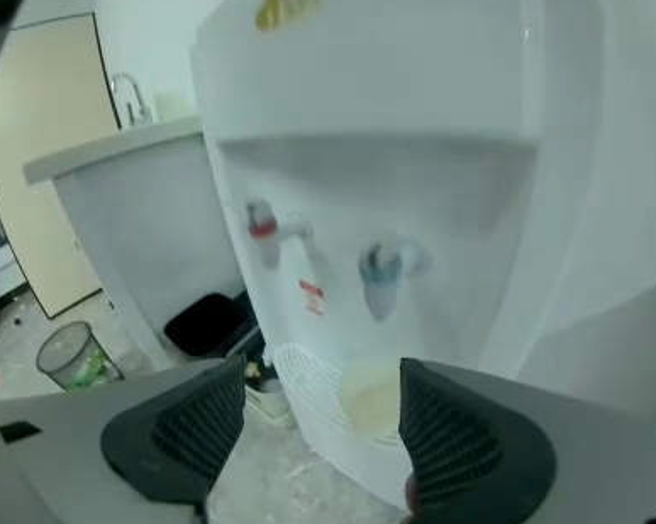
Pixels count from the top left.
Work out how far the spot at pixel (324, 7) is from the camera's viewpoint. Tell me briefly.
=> About 0.092 m from the camera.
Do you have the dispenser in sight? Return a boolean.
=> True
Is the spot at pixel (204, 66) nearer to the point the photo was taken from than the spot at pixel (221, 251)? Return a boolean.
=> True
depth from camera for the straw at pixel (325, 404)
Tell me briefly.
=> I don't see the straw anywhere in the frame.
